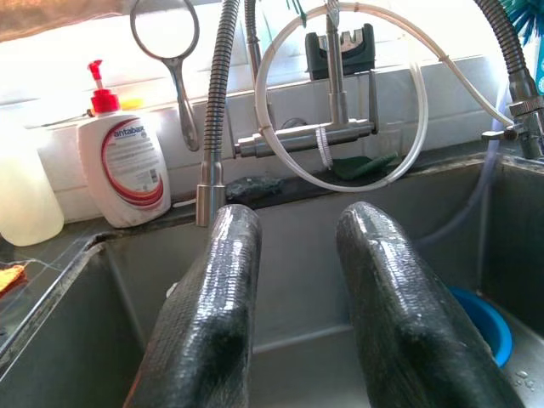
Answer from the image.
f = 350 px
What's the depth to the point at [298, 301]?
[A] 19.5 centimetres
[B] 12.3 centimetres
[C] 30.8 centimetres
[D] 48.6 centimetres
D
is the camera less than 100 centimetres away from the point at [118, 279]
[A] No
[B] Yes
B
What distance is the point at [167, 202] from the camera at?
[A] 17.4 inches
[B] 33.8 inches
A
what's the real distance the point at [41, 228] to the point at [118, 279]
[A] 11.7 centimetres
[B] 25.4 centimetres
A
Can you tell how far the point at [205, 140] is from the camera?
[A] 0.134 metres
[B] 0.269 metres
B
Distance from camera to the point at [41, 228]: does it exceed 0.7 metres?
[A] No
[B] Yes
A
